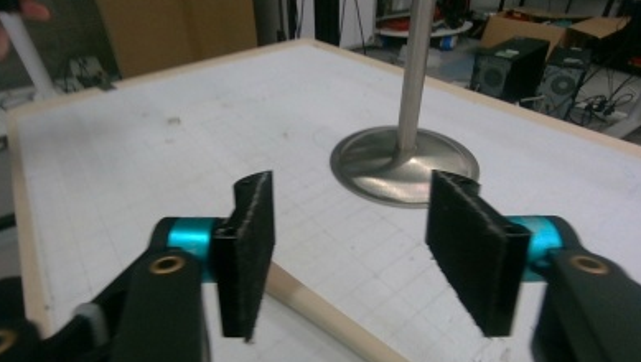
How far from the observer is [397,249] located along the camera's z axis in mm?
271

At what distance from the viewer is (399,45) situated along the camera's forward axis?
2.801 metres

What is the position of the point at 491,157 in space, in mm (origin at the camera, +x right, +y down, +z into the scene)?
(177, -25, 372)

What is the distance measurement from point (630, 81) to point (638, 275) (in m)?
2.512

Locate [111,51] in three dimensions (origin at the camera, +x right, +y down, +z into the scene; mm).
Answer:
(-1358, -840, 2297)

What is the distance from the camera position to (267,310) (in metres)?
0.233

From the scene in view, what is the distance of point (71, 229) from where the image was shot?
301 millimetres

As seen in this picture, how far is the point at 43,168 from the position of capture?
383 mm

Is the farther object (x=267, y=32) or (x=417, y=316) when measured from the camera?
(x=267, y=32)

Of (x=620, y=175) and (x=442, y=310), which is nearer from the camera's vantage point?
(x=442, y=310)

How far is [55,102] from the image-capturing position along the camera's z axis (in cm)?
53.6

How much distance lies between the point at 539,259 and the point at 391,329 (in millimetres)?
162

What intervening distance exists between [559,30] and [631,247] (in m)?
2.327

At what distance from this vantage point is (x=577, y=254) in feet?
0.226

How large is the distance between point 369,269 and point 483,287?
186 millimetres

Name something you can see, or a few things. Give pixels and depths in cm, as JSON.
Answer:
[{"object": "handle", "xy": [328, 316], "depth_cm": 22.6}]

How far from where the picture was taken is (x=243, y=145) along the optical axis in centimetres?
40.6

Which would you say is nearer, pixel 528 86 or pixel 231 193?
pixel 231 193
